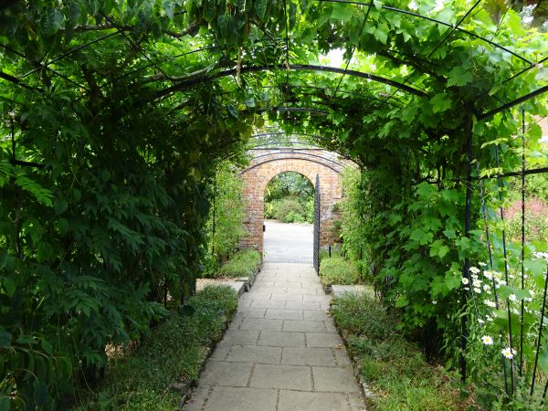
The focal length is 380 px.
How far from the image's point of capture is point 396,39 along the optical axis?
2291 millimetres

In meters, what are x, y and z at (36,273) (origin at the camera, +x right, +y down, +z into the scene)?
(-1.13, 0.32, 1.83)

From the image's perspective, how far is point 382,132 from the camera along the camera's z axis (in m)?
3.09

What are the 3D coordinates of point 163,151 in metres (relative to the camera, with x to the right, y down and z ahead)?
(-0.93, -0.45, 3.20)

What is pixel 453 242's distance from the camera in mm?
2764

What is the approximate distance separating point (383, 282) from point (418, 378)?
1784 mm

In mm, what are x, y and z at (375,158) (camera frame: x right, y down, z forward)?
(1113, -514, 4188)

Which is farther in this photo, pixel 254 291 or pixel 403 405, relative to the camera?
pixel 254 291

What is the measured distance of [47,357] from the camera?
159cm

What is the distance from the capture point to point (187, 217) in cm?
396

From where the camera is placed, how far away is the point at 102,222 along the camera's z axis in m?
2.18

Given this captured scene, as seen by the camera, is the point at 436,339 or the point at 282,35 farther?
the point at 436,339

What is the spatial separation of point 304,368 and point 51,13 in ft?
10.6

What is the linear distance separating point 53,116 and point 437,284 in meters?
2.50

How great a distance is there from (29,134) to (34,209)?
1.22 feet

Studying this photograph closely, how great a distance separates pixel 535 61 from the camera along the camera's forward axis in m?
2.12

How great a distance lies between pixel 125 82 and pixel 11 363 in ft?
5.62

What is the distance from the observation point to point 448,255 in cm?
279

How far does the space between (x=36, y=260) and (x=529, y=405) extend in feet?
8.53

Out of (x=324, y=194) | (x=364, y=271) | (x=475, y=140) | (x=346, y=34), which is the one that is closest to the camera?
(x=346, y=34)

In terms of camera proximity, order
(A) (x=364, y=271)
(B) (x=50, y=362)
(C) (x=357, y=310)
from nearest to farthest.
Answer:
(B) (x=50, y=362), (C) (x=357, y=310), (A) (x=364, y=271)

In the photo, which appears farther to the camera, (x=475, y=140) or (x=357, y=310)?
(x=357, y=310)

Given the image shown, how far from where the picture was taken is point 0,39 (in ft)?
5.82
